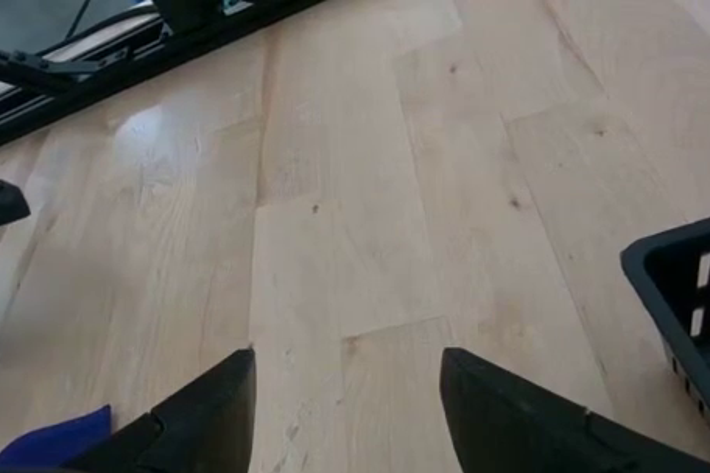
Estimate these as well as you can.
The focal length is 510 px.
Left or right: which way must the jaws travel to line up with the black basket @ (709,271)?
right
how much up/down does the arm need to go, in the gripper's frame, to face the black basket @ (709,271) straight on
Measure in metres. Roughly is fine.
0.01 m up
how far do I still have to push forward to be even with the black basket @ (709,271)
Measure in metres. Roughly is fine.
0.04 m
